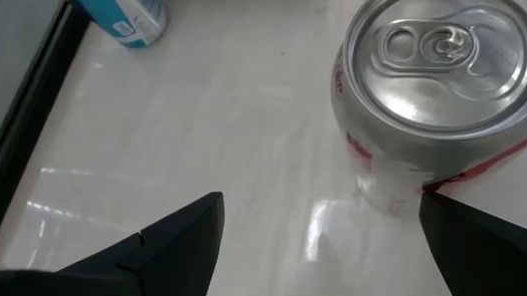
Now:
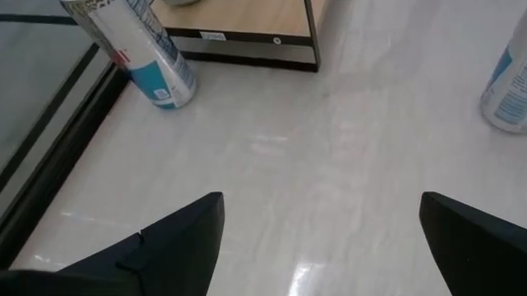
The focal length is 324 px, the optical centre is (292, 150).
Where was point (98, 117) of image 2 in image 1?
[60, 66]
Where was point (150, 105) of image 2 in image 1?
[117, 45]
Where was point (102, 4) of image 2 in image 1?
out of view
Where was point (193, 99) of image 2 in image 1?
[165, 33]
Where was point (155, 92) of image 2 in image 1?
[115, 26]
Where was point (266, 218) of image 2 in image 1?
[261, 165]
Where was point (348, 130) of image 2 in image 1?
hidden
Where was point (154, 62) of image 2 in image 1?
out of view
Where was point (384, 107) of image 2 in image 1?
hidden
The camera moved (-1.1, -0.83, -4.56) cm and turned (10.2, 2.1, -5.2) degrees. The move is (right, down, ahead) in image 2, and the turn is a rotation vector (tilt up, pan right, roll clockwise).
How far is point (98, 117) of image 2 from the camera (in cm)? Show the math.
Match in image 1: (60, 66)
Lens distortion: small
Corrected for the turn = (60, 66) rotated by (-10.2, -2.1, 5.2) degrees = (56, 103)
Disparity in x = 56 - 98 = -42 px
Pixels from centre = 56 - 292 = -236 px
Depth = (focal length * move right - pixels from centre * move ahead) / disparity = (324 * (-1.1) - (-236) * (-4.56)) / (-42) = (-356.4 - 1076.16) / (-42) = -1432.56 / (-42) = 34.1 cm
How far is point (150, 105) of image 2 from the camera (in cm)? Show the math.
Match in image 1: (117, 45)
Lens distortion: small
Corrected for the turn = (117, 45) rotated by (-10.2, -2.1, 5.2) degrees = (117, 89)
Disparity in x = 117 - 150 = -33 px
Pixels from centre = 117 - 292 = -175 px
Depth = (focal length * move right - pixels from centre * move ahead) / disparity = (324 * (-1.1) - (-175) * (-4.56)) / (-33) = (-356.4 - 798) / (-33) = -1154.4 / (-33) = 35.0 cm
